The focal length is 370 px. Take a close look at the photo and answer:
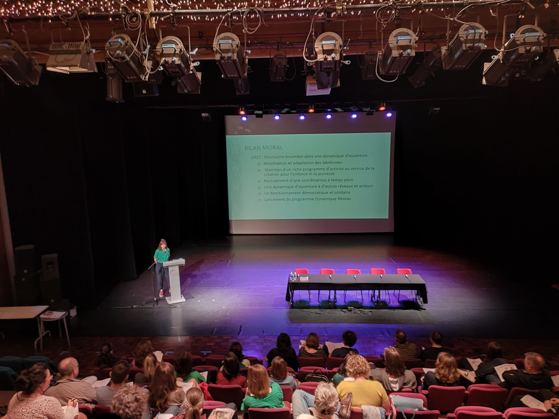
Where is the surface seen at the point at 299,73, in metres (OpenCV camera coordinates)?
(0.40, -2.75, 7.52)

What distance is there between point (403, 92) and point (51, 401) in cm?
712

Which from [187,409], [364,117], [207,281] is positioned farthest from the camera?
[364,117]

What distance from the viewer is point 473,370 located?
13.1 ft

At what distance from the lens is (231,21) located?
4.55 metres

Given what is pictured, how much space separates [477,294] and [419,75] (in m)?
4.68

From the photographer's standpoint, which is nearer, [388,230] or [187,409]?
[187,409]

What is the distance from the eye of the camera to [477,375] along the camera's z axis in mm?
3828

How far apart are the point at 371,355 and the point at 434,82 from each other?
5.19 m

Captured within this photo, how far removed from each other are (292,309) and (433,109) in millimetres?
6264

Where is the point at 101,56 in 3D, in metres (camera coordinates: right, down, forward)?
(-2.80, -2.40, 5.88)

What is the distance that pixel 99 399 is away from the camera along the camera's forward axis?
10.6ft

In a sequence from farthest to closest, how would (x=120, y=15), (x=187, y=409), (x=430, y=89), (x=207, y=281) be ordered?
(x=207, y=281)
(x=430, y=89)
(x=120, y=15)
(x=187, y=409)

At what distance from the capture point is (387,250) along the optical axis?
10812 millimetres

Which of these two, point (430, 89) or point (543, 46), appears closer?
point (543, 46)

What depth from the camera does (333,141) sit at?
10578mm

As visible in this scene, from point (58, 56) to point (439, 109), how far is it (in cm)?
951

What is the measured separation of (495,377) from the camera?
12.2 ft

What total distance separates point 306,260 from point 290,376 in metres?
6.49

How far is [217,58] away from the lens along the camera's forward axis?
4.07 meters

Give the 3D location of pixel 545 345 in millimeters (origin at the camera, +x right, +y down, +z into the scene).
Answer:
(4002, 2045, 5609)

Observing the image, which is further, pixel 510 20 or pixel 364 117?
pixel 364 117

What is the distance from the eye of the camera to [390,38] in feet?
13.0
